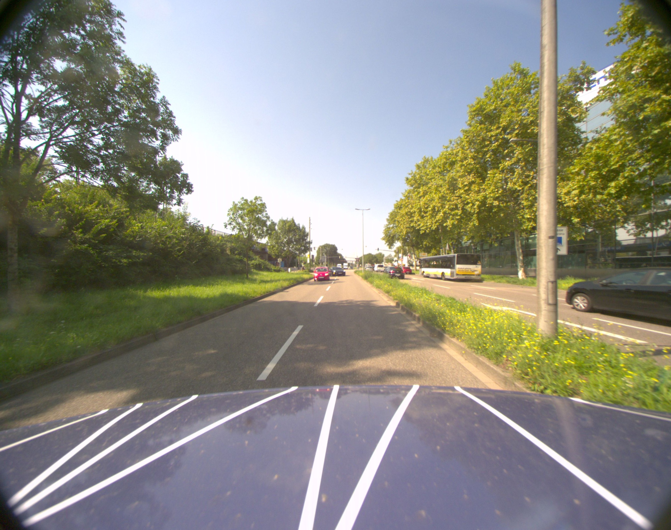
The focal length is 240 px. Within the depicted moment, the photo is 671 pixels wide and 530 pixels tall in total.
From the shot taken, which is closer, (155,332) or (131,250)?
(155,332)

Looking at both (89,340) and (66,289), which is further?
(66,289)

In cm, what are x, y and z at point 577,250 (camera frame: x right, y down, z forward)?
(4084, -294, 4005)

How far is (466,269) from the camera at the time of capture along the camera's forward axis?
21.7 metres

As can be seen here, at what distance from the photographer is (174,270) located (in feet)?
49.6

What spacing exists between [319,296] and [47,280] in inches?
413

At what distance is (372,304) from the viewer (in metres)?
10.0

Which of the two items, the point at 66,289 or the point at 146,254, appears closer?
the point at 66,289

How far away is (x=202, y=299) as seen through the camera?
9999 mm

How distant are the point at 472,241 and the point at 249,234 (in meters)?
27.6

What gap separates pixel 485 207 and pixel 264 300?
18.3 metres

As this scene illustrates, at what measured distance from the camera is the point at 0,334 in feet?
16.9

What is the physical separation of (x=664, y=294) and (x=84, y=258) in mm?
18055

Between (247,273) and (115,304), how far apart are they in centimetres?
1746

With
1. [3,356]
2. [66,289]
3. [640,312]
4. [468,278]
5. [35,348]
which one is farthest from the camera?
[468,278]

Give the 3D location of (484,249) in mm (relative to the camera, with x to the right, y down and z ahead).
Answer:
(31722, -3873, 50477)

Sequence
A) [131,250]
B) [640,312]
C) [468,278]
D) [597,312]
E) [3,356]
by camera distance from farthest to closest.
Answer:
[468,278] → [131,250] → [597,312] → [640,312] → [3,356]

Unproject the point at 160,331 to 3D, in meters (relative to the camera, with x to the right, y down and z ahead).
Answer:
(-4.18, 1.51, 5.58)

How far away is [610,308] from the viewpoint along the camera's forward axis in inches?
263

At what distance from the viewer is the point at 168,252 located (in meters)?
14.1

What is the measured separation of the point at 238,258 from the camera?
90.1ft

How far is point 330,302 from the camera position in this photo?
10.7 metres

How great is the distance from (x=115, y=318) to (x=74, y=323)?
898mm
